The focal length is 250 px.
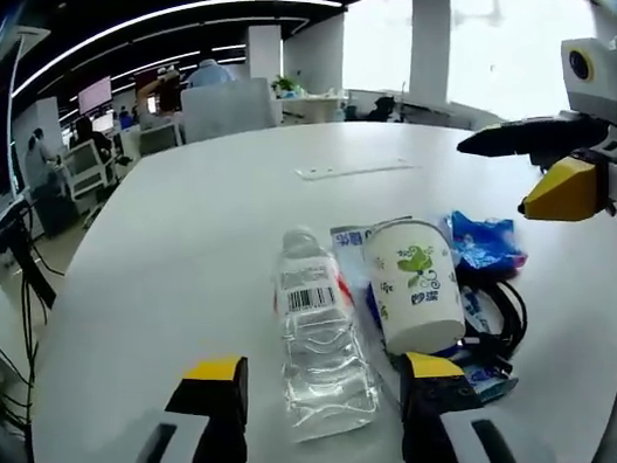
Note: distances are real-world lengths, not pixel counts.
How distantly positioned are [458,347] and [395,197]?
0.927ft

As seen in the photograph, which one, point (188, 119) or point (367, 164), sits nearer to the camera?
point (367, 164)

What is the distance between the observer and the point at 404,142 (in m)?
0.743

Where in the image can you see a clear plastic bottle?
[321, 340]

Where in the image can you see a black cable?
(506,308)

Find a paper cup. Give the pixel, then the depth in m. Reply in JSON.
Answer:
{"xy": [418, 288], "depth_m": 0.133}

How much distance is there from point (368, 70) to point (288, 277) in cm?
415.2

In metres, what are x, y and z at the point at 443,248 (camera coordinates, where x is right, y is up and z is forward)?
(0.096, -0.010, 0.158)

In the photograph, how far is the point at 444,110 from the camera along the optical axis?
7.078 ft

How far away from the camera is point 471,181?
47.2 centimetres

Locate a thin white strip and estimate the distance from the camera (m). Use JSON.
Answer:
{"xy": [345, 171], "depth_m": 0.479}

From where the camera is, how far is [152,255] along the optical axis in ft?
0.900

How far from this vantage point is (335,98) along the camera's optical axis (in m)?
2.933

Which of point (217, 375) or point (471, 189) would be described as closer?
point (217, 375)

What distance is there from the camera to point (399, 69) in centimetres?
273.9

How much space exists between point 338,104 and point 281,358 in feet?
11.266

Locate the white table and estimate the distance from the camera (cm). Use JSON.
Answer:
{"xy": [187, 235], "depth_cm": 30.8}

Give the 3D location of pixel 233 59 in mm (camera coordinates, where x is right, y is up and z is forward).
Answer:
(-1772, 4082, 4578)

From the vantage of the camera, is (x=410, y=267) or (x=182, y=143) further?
(x=182, y=143)

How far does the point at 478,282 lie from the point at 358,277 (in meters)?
0.129

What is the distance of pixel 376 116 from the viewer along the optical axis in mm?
2404

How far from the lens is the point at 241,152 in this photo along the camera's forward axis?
2.083 ft

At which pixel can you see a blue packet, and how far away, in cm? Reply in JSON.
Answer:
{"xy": [485, 241], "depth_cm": 24.7}
